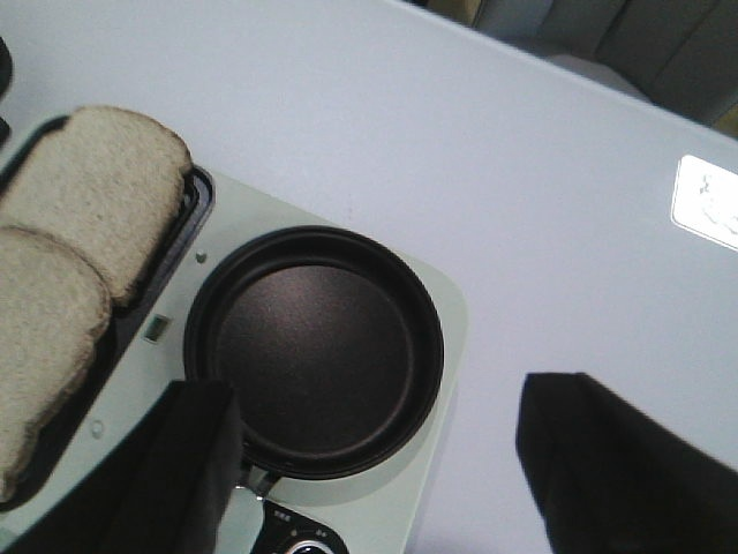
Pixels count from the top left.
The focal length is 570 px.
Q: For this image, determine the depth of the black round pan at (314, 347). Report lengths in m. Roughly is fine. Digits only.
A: 0.38
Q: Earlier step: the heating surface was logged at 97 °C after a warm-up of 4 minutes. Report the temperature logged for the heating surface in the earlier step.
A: The heating surface was logged at 97 °C.
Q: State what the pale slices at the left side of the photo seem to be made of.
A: Bread
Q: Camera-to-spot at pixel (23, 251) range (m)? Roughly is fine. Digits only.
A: 0.34
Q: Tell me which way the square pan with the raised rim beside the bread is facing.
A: The pan with the raised rim beside the bread is round, not square, and it faces up.
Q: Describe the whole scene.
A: A pale green cooking appliance sits on a light-coloured table, with an empty dark pan in the middle and two slices of bread on a dark tray at the left. Two dark, blurry gripper fingers reach in from the bottom of the view. Dark grey panelled shapes are visible beyond the table at the top right.
